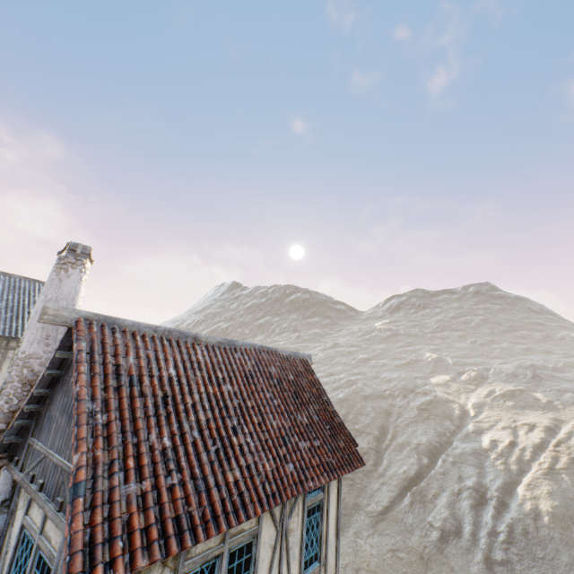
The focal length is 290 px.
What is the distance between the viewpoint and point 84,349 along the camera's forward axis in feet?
15.9

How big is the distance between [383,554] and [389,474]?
7682 mm

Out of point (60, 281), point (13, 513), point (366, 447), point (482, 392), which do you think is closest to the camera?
point (13, 513)

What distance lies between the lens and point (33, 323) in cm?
663

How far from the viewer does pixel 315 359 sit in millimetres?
66562

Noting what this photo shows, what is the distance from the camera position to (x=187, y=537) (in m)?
3.87

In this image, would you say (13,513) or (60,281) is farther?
(60,281)

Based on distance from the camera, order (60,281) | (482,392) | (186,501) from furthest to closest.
(482,392) > (60,281) > (186,501)

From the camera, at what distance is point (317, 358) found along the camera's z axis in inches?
2633

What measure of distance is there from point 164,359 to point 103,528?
2.95m

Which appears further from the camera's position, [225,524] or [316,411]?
[316,411]

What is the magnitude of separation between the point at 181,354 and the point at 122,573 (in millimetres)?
3667

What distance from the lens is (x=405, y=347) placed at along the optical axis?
224ft

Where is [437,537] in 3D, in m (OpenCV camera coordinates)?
(10.80, 18.01, 20.62)

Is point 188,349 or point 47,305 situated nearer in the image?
point 47,305

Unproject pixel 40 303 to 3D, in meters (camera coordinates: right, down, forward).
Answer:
(-5.83, 0.39, 6.79)

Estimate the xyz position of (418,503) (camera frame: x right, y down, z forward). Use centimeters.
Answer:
(1069, 1763, 2336)

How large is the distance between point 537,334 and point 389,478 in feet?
224

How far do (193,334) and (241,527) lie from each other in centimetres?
395

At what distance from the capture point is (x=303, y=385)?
9.34 m

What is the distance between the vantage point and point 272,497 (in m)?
5.36

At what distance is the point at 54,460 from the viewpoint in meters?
4.63

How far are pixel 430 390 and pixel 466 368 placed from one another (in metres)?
14.4
